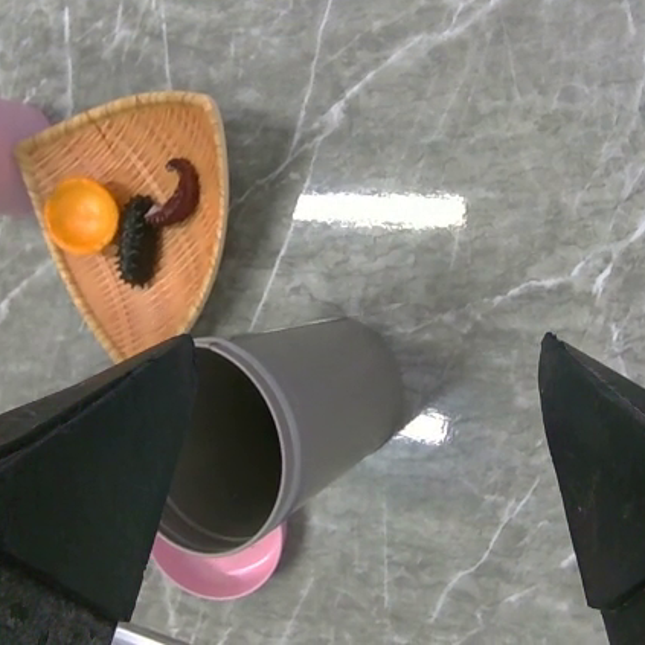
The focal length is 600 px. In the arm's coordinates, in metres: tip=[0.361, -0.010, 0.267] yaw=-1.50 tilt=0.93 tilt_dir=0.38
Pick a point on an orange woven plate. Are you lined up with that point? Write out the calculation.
Orange woven plate: pixel (121, 142)
Spot straight below the gripper: (529, 303)
Gap right in the image ≈ -0.321 m
Gap up in the image ≈ 0.124 m
Image right, in the arm's axes = (cos(yaw), sin(yaw)) = (cos(-1.50), sin(-1.50)) = (0.071, -0.997)
Image up, in the arm's axes = (-sin(yaw), cos(yaw)) = (0.997, 0.071)
Move = gap right · image right + gap up · image up = -0.321 · (0.071, -0.997) + 0.124 · (0.997, 0.071) = (0.101, 0.329) m
New position = tip + move = (0.361, -0.010) + (0.101, 0.329) = (0.462, 0.319) m
Distance to move = √(0.101² + 0.329²) = 0.344 m
Lined up (within 0.02 m)? 0.344 ≥ 0.02, so no
